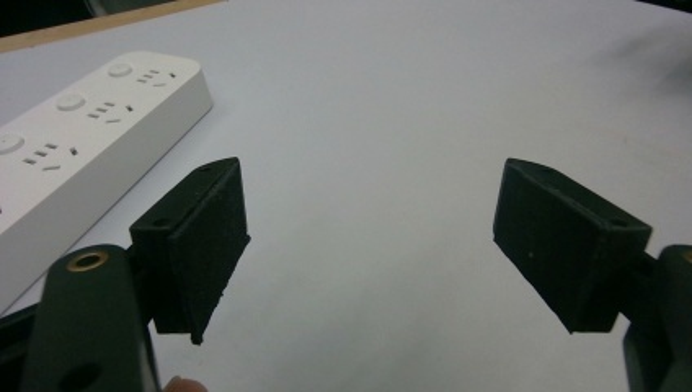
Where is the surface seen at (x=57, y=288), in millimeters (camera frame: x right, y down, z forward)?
(-50, 16, 61)

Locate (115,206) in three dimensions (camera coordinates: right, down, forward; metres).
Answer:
(-0.131, 0.006, 0.200)

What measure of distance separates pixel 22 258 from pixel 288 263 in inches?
4.66

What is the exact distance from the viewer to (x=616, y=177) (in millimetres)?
225

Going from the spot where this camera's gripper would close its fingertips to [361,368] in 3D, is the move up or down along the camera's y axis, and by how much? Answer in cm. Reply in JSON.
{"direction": "down", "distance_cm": 6.8}

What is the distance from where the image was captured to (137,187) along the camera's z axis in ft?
0.692

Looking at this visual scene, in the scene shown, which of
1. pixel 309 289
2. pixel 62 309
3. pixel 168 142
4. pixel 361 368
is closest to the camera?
pixel 62 309

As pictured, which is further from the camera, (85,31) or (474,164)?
(85,31)

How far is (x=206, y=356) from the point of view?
0.147m

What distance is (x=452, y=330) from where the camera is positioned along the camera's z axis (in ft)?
0.510

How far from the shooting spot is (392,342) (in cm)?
15.2

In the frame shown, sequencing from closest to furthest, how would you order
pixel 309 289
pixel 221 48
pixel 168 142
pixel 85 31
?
pixel 309 289 → pixel 168 142 → pixel 221 48 → pixel 85 31

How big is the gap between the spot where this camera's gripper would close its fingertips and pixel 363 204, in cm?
9.5

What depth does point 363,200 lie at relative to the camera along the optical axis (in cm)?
20.8

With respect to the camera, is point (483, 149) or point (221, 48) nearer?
point (483, 149)

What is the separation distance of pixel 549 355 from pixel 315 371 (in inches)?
3.86

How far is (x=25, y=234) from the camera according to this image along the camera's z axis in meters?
0.157

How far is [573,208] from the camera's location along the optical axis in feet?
0.254

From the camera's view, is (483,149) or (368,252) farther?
(483,149)

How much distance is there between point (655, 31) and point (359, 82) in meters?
0.351

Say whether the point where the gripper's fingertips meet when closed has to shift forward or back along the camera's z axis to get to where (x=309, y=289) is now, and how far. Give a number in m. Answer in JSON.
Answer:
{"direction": "forward", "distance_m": 0.057}

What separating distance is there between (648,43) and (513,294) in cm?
37.1

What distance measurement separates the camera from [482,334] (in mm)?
154

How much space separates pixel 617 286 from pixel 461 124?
20.3 cm

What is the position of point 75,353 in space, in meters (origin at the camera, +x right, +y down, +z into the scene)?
(-0.038, 0.022, 0.050)

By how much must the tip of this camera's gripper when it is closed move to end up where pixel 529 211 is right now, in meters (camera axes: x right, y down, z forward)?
(0.037, 0.002, -0.021)

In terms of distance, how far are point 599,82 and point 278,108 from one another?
27.9 cm
